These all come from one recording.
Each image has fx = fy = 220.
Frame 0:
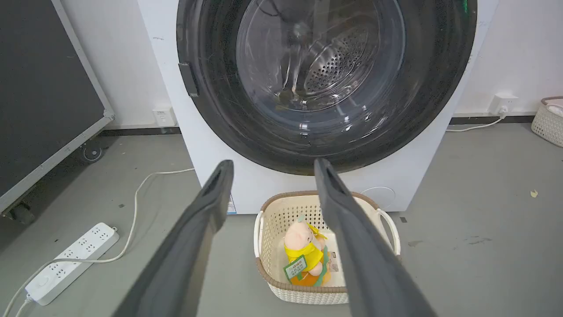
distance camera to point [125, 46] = 88.8 centimeters.
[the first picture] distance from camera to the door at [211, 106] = 41.7 centimeters.
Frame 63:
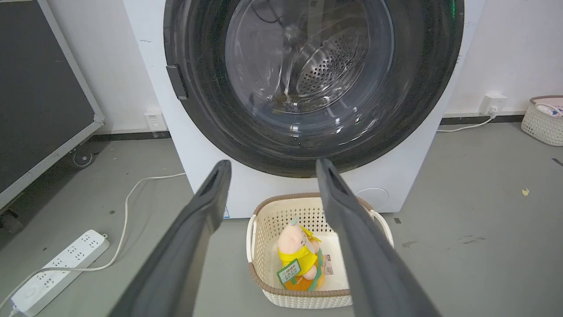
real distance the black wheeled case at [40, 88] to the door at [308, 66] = 99.1 centimeters.
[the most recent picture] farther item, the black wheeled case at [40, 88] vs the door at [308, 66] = The black wheeled case.
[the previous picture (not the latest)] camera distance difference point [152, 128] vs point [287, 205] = 56.4 centimeters.
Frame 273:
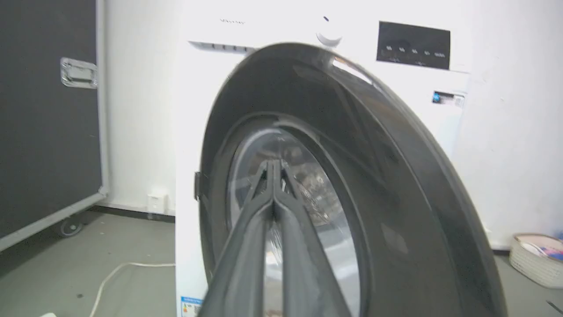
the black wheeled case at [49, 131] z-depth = 75.7 centimeters.
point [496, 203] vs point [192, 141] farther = Point [496, 203].
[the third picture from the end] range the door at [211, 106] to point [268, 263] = 36.0 centimeters.
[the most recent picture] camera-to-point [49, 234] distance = 93.6 centimeters.
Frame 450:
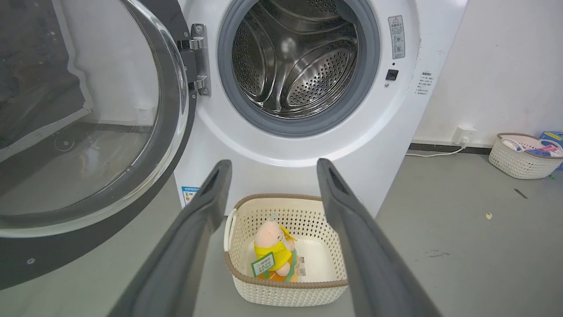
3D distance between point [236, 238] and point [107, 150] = 33.2 centimeters.
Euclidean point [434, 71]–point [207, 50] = 47.2 centimeters.
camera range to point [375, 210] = 65.3 centimeters.
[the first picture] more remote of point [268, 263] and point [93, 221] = Point [93, 221].
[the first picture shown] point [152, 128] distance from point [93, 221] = 56.2 centimeters.
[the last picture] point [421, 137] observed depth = 111.5 centimeters.
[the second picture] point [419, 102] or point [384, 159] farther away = Point [384, 159].
